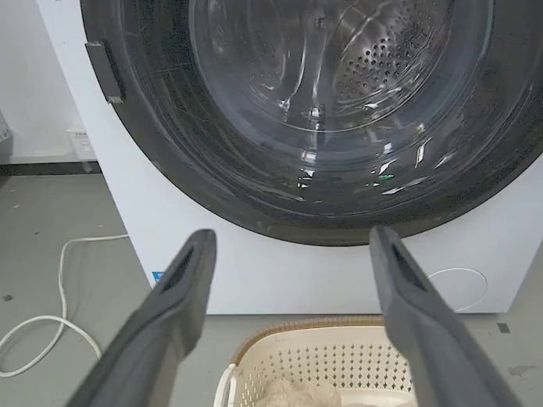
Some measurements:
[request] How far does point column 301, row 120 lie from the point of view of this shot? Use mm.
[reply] About 478 millimeters.
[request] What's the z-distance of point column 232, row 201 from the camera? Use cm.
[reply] About 47.0 centimeters.
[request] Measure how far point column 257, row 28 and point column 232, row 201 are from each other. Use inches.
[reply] About 7.8 inches.
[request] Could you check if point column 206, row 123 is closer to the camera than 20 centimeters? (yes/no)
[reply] No.
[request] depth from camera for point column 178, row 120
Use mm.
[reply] About 430 millimeters.
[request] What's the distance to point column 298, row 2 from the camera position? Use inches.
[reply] About 16.0 inches.
